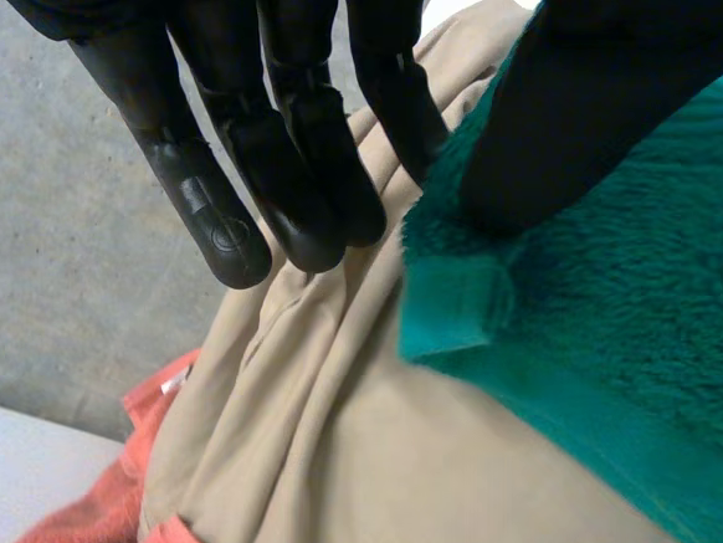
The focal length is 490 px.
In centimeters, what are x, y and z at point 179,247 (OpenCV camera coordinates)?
(-20.7, -2.7, 55.5)

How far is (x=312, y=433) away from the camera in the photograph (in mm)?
178

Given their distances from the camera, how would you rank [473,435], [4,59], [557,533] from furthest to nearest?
[4,59] → [473,435] → [557,533]

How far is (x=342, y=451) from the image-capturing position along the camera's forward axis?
0.177 meters

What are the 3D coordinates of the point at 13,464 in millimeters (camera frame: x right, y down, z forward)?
(-337, 186, 465)

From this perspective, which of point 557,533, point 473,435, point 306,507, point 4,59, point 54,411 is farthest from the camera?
point 54,411

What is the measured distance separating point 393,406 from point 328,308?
7.4 cm

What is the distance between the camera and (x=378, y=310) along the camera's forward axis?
19.2 cm

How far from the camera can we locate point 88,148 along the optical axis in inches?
19.89

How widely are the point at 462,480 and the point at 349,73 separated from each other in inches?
20.60

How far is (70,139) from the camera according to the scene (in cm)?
49.9

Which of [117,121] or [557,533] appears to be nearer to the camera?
[557,533]

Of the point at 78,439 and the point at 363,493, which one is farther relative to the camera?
the point at 78,439

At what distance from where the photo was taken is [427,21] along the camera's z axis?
1.799ft

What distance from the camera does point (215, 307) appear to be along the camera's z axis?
0.583 meters

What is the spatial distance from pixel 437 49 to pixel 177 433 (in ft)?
0.891

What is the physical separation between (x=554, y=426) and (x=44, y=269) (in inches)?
21.69

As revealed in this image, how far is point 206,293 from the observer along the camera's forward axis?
22.67 inches

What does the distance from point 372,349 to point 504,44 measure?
187mm

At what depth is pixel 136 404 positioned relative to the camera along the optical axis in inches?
22.34

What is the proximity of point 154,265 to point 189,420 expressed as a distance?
32.0cm

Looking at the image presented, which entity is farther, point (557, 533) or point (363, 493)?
point (363, 493)

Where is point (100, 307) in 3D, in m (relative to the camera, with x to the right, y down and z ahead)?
(-0.292, 0.040, 0.541)
